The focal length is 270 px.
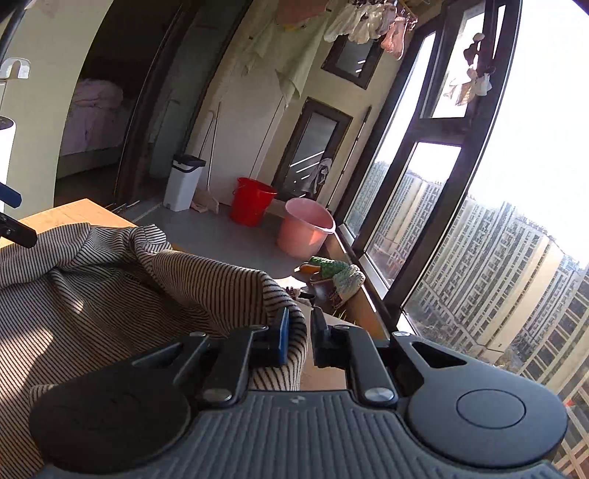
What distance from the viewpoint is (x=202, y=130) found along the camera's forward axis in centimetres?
206.6

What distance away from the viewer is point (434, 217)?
3.730 feet

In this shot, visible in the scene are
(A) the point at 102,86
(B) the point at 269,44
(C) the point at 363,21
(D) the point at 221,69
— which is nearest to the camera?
(C) the point at 363,21

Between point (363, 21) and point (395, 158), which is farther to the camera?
point (395, 158)

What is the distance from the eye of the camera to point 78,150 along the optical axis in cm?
140.6

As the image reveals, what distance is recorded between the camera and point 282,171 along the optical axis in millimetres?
2419

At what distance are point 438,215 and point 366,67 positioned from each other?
1.750m

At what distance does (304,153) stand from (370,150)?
59.1cm

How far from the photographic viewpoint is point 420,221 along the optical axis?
1358mm

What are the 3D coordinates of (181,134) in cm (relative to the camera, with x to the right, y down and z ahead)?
(-101.0, -100.1, 207.4)

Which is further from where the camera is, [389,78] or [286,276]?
[389,78]

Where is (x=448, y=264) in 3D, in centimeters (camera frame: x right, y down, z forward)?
(65.0, 6.1, 105.8)

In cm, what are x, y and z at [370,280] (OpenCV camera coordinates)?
(41.1, 17.3, 153.1)

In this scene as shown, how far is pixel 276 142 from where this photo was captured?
2.299 meters

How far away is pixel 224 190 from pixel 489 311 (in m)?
2.167

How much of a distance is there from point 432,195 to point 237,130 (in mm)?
1662

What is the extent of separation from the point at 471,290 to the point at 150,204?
77.71 inches

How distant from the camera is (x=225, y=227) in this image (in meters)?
2.003

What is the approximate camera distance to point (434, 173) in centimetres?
133.3

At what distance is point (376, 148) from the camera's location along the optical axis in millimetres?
2229

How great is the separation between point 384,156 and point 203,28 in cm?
186.9

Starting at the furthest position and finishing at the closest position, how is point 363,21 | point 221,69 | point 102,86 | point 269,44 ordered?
point 221,69 → point 269,44 → point 102,86 → point 363,21

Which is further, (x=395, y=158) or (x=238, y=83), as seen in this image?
(x=238, y=83)
